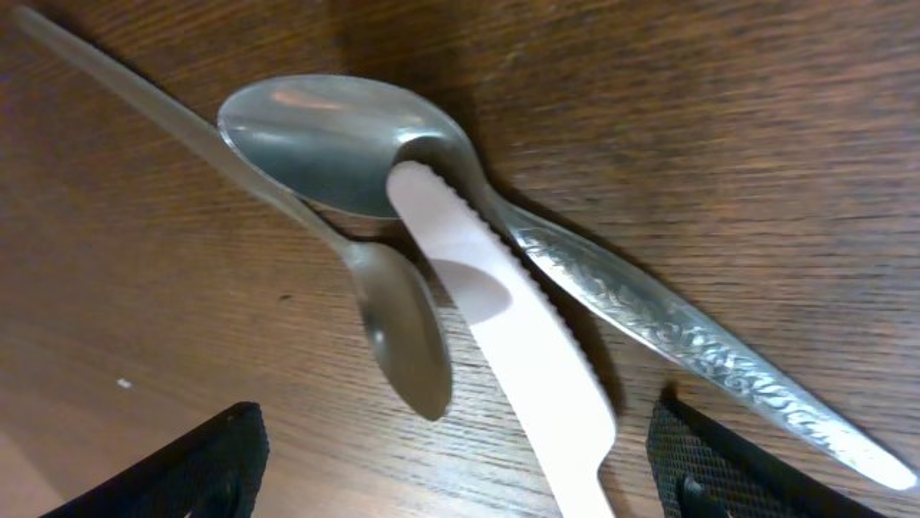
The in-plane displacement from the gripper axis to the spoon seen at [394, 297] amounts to 1.3 cm to the left and 2.1 cm up.
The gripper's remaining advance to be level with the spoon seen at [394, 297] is 1.6 cm.
